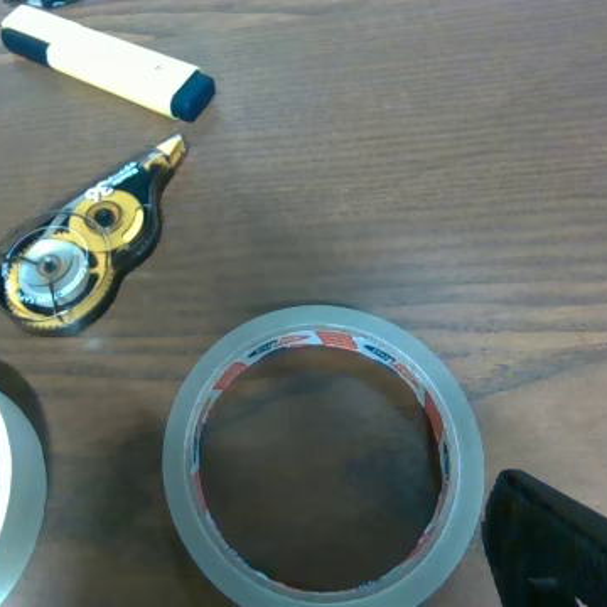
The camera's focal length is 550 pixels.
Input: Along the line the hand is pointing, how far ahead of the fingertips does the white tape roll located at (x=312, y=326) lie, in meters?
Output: Estimated 0.088 meters.
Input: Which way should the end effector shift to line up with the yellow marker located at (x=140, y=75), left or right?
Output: Left for the yellow marker located at (x=140, y=75).
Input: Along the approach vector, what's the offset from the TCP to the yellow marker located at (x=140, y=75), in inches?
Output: 7.6 inches more.
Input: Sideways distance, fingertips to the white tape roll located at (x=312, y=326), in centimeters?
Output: Around 2.8 centimeters to the right.
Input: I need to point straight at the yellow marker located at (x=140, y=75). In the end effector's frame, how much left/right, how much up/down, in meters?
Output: It's 0.039 meters to the left and 0.057 meters up.
